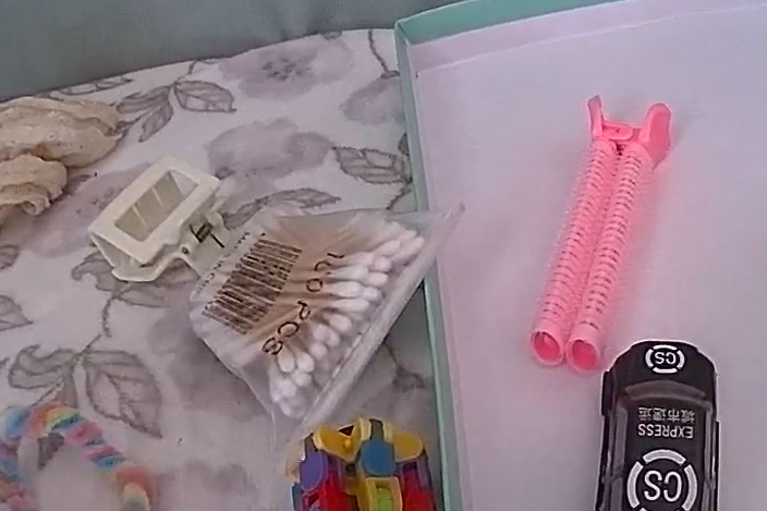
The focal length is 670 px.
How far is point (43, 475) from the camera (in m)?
0.221
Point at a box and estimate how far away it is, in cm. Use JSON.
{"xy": [721, 37], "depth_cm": 25.9}
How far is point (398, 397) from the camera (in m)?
0.216
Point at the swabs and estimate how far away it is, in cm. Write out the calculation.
Pixel: (326, 296)
Opposite edges: (242, 379), (364, 208)
Size in pixels = √((364 - 242)² + (379 - 208)²) = 210 px
Actual size ≈ 6.8 cm
Distance from the camera = focal length · actual size / size in pixels = 670 · 6.8 / 210 = 21.7 cm
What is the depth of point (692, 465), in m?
0.146
